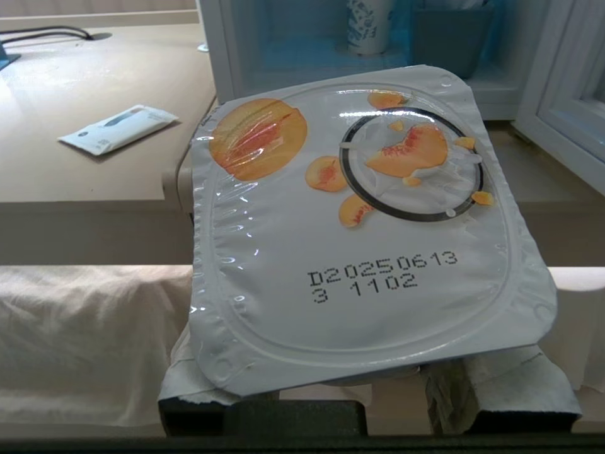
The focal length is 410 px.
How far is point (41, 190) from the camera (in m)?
0.43
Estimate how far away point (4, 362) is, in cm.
78.3
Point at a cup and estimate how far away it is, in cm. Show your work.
Pixel: (363, 45)
Edge pixels: (348, 27), (389, 27)
Size in the image = 389 - 348 = 41 px
True size ~ 5.3 cm
Distance = focal length * true size / size in the image = 410 * 5.3 / 41 = 53.0 cm
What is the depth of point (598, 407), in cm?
72.9
